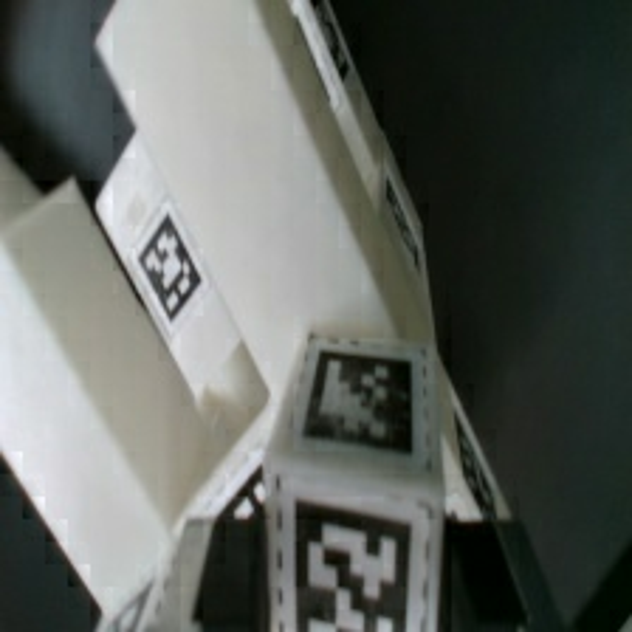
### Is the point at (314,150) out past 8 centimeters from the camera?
yep

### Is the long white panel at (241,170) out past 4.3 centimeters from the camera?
yep

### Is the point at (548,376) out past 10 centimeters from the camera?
yep

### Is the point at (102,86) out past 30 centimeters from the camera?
nope

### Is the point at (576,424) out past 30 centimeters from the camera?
nope

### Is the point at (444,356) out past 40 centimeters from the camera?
nope

